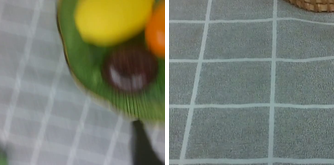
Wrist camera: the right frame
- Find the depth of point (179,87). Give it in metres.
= 0.283
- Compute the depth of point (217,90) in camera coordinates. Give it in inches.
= 11.0
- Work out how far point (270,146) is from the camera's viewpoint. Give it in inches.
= 9.8
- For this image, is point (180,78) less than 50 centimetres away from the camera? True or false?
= true
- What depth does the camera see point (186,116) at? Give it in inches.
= 10.5
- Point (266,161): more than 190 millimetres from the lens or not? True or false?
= true
